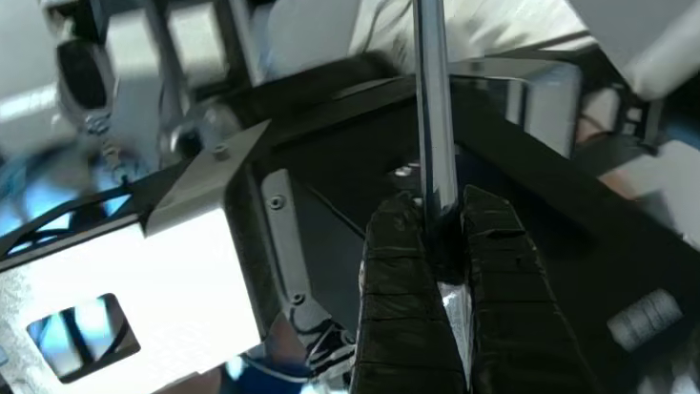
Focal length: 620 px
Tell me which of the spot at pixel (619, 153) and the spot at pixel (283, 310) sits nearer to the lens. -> The spot at pixel (283, 310)
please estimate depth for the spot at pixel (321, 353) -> About 512 millimetres
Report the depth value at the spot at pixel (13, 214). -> About 1460 millimetres
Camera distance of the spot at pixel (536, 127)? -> About 486 millimetres
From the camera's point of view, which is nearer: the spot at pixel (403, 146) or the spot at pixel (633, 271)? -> The spot at pixel (633, 271)
